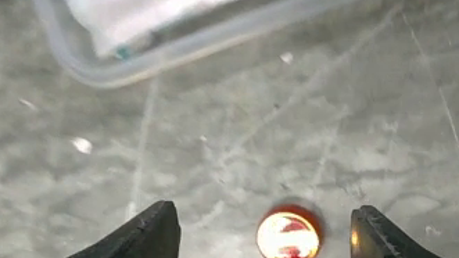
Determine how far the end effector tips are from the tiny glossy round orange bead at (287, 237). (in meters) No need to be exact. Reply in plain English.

The gap between the jaw tips and the tiny glossy round orange bead at (287, 237) is about 0.07 m.

